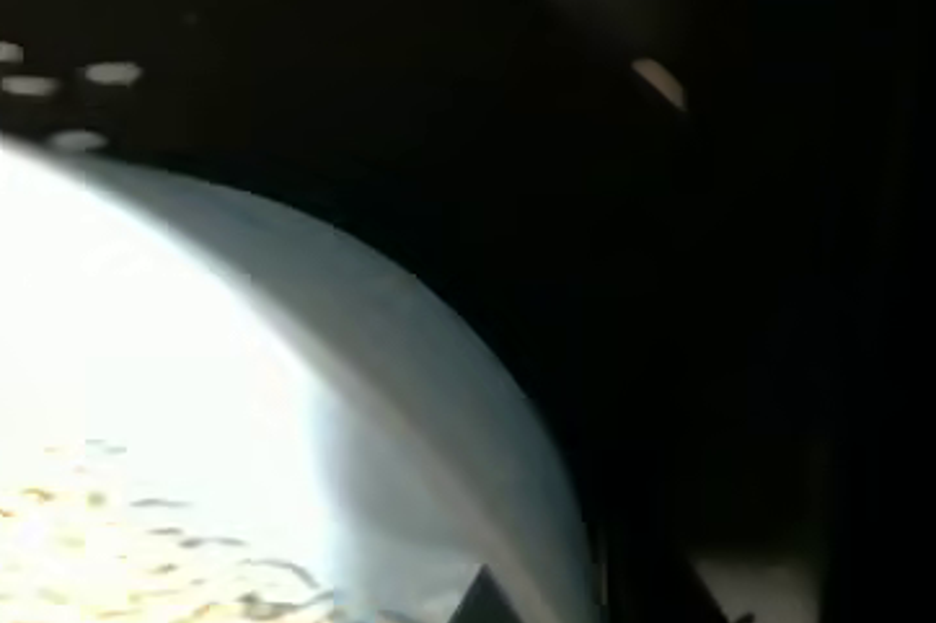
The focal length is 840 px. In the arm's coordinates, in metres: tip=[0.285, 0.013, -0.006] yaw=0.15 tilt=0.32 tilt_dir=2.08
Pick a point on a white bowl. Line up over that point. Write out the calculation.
White bowl: pixel (65, 373)
Going straight down, the gripper lands at: (580, 536)
Error right in the image ~ -0.064 m
Error up in the image ~ 0.015 m
Image right, in the arm's axes = (cos(yaw), sin(yaw)) = (cos(0.15), sin(0.15)) = (0.989, 0.149)
Image up, in the arm's axes = (-sin(yaw), cos(yaw)) = (-0.149, 0.989)
Move = error right * image right + error up * image up = -0.064 * (0.989, 0.149) + 0.015 * (-0.149, 0.989) = (-0.066, 0.005) m
New position = tip + move = (0.285, 0.013) + (-0.066, 0.005) = (0.219, 0.018) m
Distance to move = sqrt((-0.066)**2 + 0.005**2) = 0.066 m
Lined up before moving (within 0.02 m)? 0.066 >= 0.02, so no
